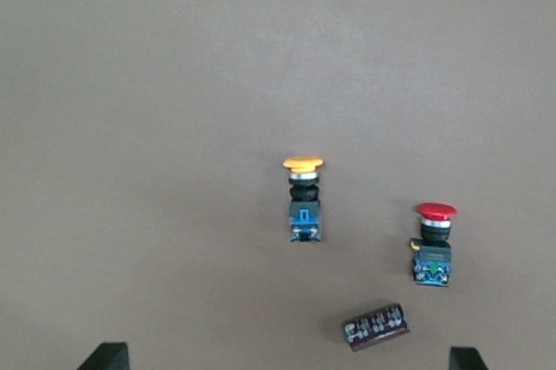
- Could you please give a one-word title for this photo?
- Components
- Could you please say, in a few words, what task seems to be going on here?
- Picking up small electrical parts
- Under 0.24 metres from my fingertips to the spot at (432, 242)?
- nope
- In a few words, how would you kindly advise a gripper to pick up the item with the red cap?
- Grip its body gently from the sides
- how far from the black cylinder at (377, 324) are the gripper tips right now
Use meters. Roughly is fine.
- 0.39 metres
